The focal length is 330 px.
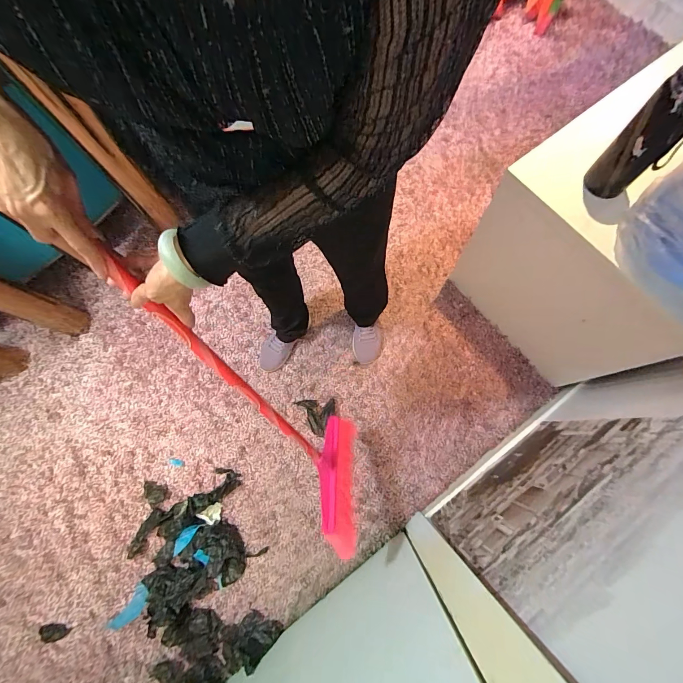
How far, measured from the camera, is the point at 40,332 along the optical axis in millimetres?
1172

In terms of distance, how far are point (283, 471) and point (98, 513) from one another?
0.581 metres

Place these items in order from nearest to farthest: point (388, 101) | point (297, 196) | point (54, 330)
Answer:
point (388, 101), point (297, 196), point (54, 330)

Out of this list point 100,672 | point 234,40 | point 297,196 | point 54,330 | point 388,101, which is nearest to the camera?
point 234,40

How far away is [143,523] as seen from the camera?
0.989 meters

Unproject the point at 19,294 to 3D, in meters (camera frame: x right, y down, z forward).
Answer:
(-1.001, -0.142, 1.043)

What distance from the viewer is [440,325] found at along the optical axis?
1.134m

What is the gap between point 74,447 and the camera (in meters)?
1.070

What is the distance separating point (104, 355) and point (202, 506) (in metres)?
0.623

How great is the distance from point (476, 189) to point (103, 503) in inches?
65.33

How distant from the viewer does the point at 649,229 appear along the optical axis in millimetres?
590

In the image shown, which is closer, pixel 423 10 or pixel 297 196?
pixel 423 10

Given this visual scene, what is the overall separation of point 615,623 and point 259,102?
0.588 metres

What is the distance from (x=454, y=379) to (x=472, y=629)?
717 mm

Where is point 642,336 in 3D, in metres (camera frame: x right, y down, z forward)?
(0.630, -0.008, 0.701)

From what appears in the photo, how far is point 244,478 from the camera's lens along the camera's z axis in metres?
1.029

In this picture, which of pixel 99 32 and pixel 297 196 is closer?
pixel 99 32

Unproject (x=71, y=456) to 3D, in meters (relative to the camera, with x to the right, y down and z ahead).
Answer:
(-0.867, 0.373, 1.060)

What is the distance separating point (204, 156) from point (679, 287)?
0.767 m

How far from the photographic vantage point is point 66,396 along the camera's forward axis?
1122 mm

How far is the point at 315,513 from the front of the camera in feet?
3.265

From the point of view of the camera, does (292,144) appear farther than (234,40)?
Yes

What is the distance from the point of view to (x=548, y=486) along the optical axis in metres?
0.646
